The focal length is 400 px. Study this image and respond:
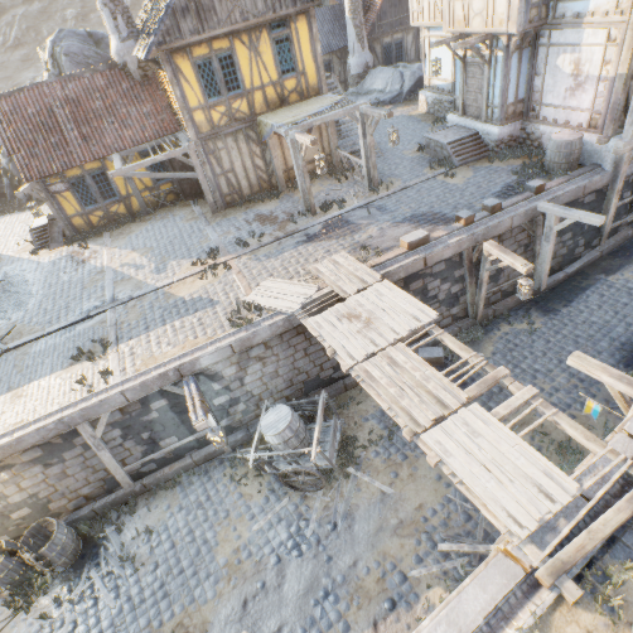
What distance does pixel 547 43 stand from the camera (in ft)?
44.5

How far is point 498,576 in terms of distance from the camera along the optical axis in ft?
17.6

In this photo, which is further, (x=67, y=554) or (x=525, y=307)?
(x=525, y=307)

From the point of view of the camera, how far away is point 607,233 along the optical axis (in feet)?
47.5

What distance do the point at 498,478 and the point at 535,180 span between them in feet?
34.1

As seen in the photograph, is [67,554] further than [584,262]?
No

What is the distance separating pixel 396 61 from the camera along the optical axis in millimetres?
27889

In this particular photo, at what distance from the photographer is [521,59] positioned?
14335 millimetres

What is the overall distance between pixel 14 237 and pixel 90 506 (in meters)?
16.1

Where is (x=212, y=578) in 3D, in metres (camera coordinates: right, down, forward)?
(-2.41, 6.07, 9.22)

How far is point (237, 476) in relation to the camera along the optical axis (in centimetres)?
1113

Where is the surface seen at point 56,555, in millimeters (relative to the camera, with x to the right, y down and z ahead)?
(-6335, 5815, 9598)

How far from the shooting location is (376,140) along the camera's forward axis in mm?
20297

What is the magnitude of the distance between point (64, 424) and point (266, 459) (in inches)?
194

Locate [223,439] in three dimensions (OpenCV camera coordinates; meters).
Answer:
(-2.25, 2.98, 9.68)

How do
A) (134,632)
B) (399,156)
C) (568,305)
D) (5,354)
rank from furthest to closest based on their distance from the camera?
(399,156) → (568,305) → (5,354) → (134,632)

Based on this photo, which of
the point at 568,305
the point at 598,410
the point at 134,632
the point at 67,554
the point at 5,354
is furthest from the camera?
the point at 568,305

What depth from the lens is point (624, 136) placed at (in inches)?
491

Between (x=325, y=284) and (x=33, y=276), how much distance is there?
1271 cm

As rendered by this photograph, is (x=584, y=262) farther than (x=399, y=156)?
No

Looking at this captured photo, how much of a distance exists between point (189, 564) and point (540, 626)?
7.69 metres

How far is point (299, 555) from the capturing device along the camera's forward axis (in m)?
9.25

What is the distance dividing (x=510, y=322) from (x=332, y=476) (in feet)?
25.9
